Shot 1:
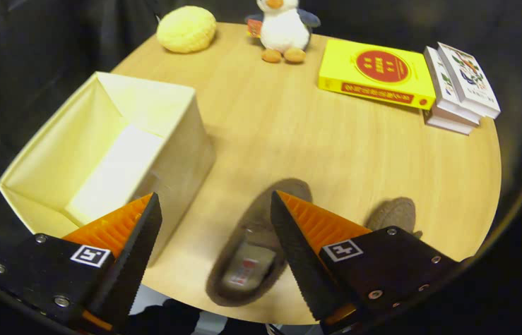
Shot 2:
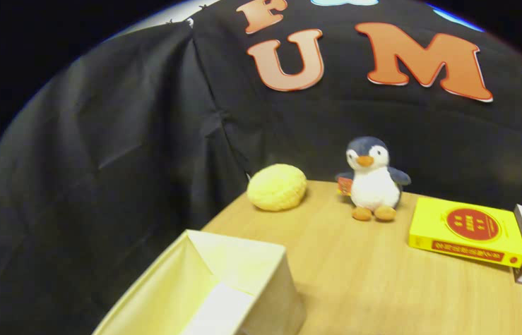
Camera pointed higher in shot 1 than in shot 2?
no

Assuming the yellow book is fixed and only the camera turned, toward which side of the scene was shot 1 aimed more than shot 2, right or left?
right

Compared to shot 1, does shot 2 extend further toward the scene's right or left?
left

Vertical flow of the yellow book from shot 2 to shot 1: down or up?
up

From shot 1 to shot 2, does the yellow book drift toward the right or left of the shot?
right

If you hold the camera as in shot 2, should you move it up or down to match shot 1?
down

